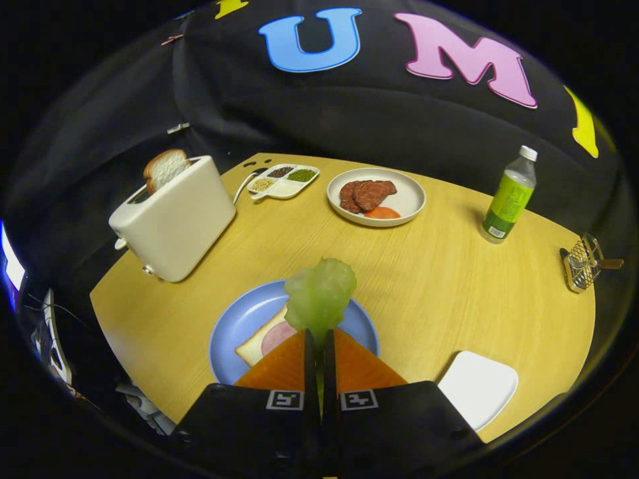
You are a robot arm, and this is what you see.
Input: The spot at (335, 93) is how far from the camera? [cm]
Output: about 47.1 centimeters
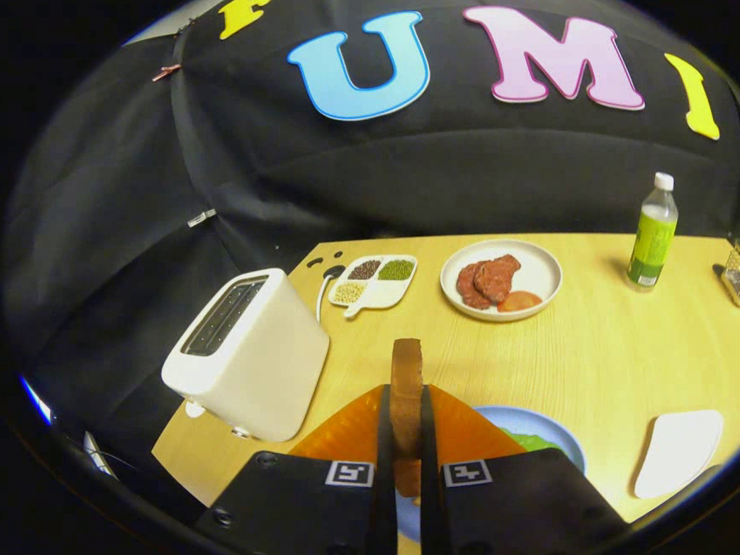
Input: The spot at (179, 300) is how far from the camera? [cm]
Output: about 72.1 centimeters
